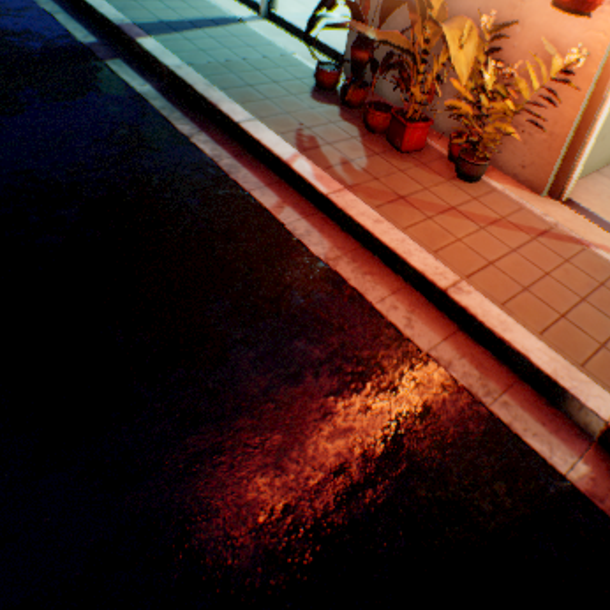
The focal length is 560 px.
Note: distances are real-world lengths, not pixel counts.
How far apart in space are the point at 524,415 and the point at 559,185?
2.64m

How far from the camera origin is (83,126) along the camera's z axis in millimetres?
5457

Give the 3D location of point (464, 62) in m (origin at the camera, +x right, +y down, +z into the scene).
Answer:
(1.41, -2.15, 4.62)

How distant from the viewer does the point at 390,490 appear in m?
3.21

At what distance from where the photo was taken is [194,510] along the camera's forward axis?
307 centimetres

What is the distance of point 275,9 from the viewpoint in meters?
7.89

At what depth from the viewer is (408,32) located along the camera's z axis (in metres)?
5.78

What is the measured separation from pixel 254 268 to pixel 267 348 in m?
0.76

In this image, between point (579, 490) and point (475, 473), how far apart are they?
24.9 inches

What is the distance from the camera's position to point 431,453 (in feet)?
11.1

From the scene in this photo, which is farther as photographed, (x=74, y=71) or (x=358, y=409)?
(x=74, y=71)

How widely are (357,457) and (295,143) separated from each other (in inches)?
124

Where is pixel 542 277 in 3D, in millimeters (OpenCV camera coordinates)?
(1915, -205, 4344)

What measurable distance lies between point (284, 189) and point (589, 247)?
2818 mm

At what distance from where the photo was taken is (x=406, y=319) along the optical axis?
162 inches

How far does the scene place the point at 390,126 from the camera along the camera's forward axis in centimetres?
551

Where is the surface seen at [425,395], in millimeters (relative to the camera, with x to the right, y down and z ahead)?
(786, 572, 3676)

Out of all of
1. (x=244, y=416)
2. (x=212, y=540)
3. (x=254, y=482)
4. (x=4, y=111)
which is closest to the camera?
(x=212, y=540)

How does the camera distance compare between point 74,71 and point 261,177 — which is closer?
point 261,177

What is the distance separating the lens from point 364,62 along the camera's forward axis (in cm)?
506

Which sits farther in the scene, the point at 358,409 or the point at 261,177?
the point at 261,177

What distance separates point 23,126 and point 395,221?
3.42 metres

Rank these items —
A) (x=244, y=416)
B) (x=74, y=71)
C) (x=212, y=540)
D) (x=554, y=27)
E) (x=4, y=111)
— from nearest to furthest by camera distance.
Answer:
(x=212, y=540) → (x=244, y=416) → (x=554, y=27) → (x=4, y=111) → (x=74, y=71)
